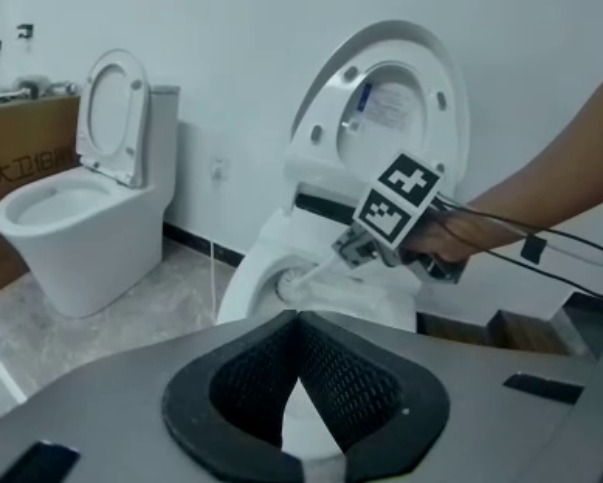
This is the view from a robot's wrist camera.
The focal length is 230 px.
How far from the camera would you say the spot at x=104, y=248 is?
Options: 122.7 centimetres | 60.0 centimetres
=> 60.0 centimetres
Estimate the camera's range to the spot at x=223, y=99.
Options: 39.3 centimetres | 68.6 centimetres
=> 68.6 centimetres
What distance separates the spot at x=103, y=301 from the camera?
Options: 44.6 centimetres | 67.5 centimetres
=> 67.5 centimetres
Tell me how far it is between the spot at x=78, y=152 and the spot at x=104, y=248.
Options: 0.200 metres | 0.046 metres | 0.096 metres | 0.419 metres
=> 0.419 metres
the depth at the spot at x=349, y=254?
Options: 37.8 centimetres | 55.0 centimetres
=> 37.8 centimetres
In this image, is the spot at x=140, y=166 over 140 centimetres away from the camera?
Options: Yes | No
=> No
